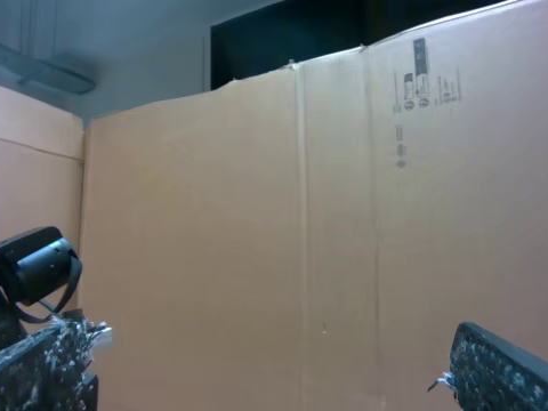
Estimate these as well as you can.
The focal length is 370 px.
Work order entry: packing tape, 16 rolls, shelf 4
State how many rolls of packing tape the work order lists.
16 rolls
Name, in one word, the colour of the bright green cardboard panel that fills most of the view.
Brown
Where along the depth axis is the surface at column 169, row 182, counting from the camera? Give it in inches. Leave out the unit.
35.7
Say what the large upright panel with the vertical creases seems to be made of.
It seems to be made of cardboard.
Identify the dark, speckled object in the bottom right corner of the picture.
It looks like one of the gripper's fingers, with a worn, speckled surface.
Which is farther away in this picture, the surface at column 402, row 140 or the wall located at column 254, row 228?
wall located at column 254, row 228
